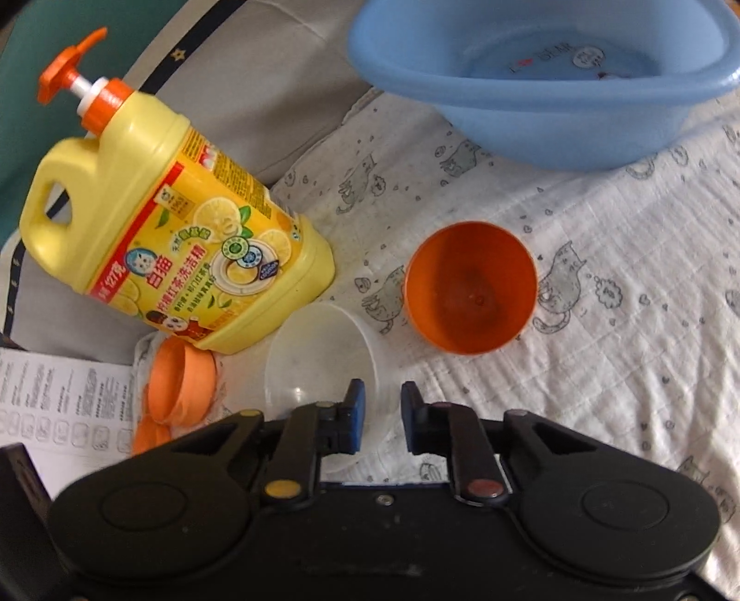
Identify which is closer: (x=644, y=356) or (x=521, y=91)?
(x=521, y=91)

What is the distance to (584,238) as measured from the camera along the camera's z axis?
0.168m

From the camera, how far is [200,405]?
27.3 centimetres

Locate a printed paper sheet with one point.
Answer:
(60, 402)

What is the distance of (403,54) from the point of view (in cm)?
20.0

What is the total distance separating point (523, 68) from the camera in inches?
8.85

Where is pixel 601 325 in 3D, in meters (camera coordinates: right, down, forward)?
(0.111, 0.010, 0.149)

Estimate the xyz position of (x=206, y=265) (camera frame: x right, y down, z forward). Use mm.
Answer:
(-113, -26, 199)

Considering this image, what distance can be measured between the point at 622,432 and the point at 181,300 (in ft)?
0.909

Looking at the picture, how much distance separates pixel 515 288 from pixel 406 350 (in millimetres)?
74

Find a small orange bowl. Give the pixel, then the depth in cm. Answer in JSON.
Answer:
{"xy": [470, 286], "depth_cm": 18.4}

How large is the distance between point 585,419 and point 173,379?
1.214ft

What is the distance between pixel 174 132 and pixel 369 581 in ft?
0.683

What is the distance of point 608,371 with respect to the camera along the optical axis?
14.0 centimetres

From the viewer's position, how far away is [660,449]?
0.363 ft

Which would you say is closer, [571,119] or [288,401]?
[571,119]

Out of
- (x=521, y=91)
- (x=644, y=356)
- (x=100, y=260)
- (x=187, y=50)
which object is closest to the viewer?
(x=521, y=91)

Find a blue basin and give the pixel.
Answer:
(545, 79)

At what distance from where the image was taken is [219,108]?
0.872ft

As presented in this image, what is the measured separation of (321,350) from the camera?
0.600 feet
